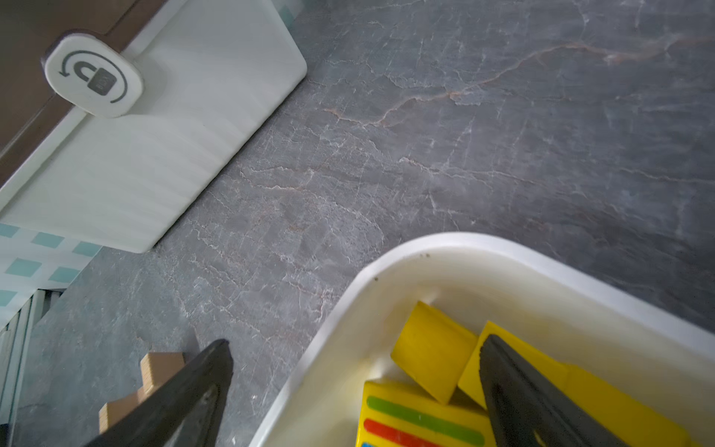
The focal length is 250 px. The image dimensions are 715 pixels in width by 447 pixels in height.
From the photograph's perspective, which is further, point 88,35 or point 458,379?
point 88,35

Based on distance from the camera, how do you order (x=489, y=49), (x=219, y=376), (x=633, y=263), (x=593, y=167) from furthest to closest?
(x=489, y=49) → (x=593, y=167) → (x=633, y=263) → (x=219, y=376)

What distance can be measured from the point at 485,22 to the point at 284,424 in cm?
31.5

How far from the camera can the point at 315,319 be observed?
0.18 m

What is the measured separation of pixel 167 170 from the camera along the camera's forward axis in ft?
0.89

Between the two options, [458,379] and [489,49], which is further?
[489,49]

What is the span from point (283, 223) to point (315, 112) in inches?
5.03

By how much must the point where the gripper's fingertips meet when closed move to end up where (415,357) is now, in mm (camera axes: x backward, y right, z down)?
(-24, 30, 12)

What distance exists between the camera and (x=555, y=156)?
15.8cm

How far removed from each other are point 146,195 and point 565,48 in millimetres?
399

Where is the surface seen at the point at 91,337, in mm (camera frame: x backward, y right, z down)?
(-303, -316, 137)

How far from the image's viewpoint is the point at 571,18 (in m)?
0.19

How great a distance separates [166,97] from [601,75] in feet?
1.12

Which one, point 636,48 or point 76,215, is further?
point 76,215

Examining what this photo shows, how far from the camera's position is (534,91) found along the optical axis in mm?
180

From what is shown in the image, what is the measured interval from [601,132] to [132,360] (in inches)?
16.88

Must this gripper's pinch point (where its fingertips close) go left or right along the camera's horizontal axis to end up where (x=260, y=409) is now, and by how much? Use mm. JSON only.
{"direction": "left", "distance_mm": 64}

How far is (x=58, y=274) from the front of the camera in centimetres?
43.8

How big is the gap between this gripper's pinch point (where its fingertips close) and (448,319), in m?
0.05

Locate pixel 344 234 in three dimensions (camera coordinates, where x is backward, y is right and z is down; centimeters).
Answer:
(-20.4, -0.6, 1.3)

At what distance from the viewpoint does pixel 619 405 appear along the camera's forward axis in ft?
0.29

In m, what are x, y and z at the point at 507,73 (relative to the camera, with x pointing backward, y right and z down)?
(-0.196, 0.122, -0.104)

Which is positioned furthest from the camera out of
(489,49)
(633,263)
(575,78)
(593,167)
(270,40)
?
(270,40)

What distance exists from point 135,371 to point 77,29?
275 millimetres

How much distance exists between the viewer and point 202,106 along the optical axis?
0.26 m

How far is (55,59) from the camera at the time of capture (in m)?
0.17

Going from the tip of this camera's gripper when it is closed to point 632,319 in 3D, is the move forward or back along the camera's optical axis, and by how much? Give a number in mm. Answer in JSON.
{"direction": "back", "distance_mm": 26}
